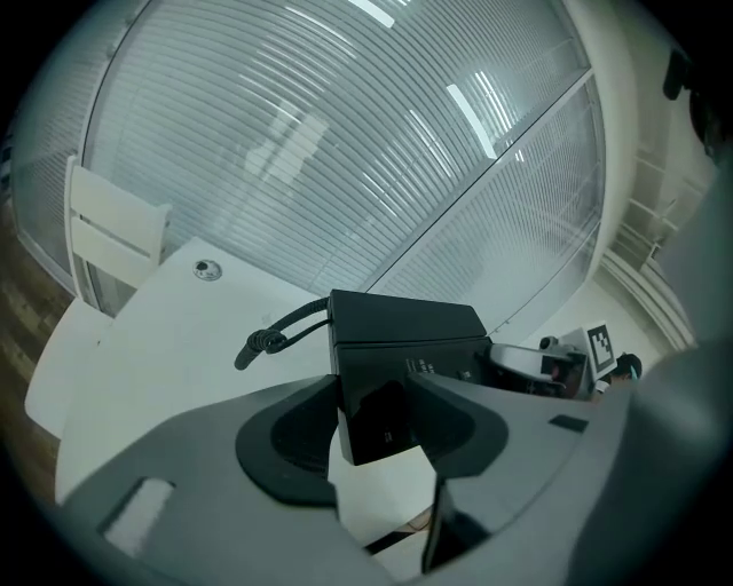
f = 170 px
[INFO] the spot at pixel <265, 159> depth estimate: 29 centimetres.
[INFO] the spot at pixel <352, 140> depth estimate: 30 centimetres.
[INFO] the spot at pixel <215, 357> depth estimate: 21 centimetres.
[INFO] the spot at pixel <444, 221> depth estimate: 47 centimetres.
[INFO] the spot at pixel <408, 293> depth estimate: 64 centimetres.
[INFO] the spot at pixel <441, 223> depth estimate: 47 centimetres.
